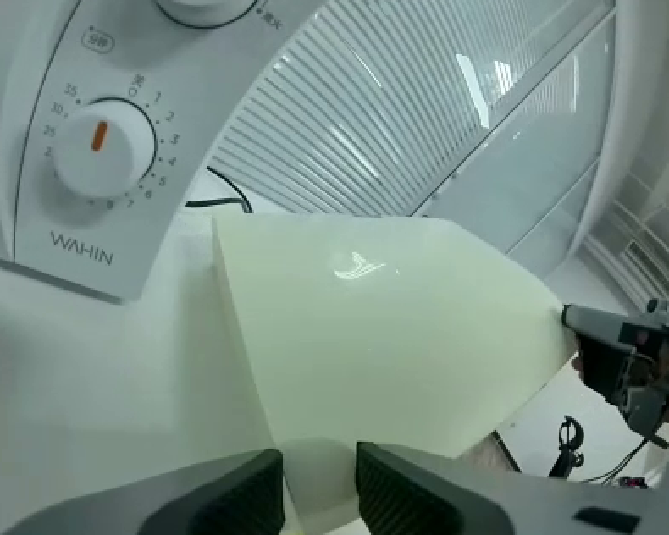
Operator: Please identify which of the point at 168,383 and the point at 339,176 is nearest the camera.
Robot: point at 168,383
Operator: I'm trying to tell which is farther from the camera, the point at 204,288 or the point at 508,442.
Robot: point at 508,442
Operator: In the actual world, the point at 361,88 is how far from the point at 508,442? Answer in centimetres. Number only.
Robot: 427
